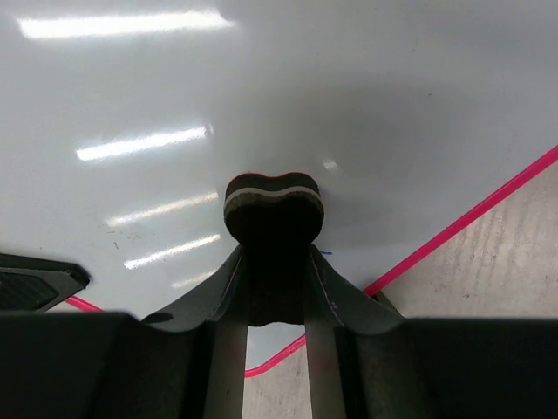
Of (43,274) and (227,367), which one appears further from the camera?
(43,274)

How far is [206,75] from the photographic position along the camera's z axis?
12.6 cm

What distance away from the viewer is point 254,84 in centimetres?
12.8

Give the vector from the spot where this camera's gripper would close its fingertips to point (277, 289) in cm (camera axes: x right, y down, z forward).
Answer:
(0.0, 1.7, 0.6)

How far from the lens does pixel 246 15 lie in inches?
4.62

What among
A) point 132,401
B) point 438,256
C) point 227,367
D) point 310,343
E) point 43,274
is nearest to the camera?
point 132,401

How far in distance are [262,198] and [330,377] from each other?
0.080 m

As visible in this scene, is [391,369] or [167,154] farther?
[167,154]

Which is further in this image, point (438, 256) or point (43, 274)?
point (438, 256)

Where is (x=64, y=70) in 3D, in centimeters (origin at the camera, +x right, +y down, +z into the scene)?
(-7.9, -5.3, 12.3)

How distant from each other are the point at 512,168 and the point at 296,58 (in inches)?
4.13

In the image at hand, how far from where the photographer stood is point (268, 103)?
0.431 ft

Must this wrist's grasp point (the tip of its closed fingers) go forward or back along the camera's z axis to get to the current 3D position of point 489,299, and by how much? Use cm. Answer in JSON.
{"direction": "forward", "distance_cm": 2.8}

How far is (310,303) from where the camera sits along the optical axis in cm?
10.5

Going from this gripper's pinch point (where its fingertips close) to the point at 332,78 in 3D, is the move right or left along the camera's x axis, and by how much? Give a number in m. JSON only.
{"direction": "right", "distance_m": 0.021}

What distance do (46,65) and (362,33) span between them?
4.51 inches

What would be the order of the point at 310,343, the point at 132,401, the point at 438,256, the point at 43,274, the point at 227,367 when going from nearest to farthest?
1. the point at 132,401
2. the point at 227,367
3. the point at 310,343
4. the point at 43,274
5. the point at 438,256

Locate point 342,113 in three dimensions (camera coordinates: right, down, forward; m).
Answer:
(0.025, -0.040, 0.134)

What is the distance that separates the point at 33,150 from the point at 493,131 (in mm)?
187

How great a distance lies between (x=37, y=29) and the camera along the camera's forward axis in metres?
0.116

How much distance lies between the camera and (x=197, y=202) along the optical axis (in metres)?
0.151

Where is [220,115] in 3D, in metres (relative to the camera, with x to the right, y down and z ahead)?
(-0.023, -0.039, 0.133)

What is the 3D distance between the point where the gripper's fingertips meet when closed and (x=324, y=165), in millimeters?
44

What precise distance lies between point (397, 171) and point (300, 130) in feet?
0.151

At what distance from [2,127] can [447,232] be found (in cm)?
19.5

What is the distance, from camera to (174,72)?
0.412ft

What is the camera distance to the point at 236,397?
9.4cm
